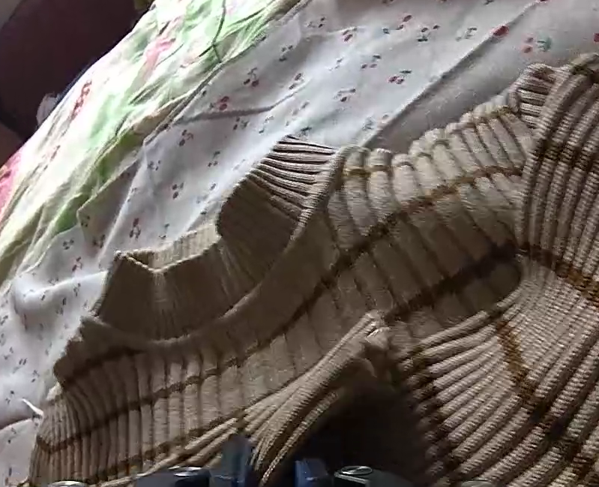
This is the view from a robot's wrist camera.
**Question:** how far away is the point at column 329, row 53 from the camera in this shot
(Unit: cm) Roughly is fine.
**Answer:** 34 centimetres

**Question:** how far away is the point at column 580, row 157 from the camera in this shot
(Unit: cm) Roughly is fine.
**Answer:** 13 centimetres

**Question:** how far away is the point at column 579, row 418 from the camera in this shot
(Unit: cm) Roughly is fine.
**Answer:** 11 centimetres

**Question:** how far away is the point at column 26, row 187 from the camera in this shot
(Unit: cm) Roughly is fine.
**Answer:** 86 centimetres

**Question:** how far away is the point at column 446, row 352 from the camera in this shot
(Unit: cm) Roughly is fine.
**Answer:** 15 centimetres

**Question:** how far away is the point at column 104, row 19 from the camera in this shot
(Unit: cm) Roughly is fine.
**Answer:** 184 centimetres

